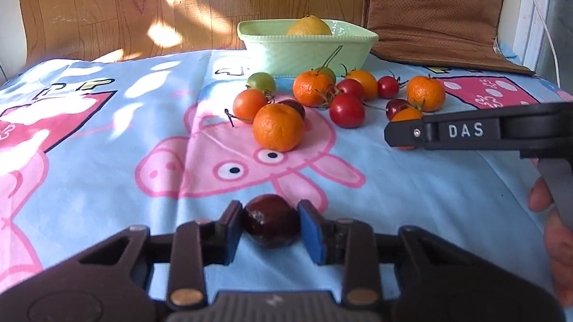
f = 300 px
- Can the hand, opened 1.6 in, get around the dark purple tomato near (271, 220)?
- yep
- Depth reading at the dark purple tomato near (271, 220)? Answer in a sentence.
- The depth is 5.4 in.
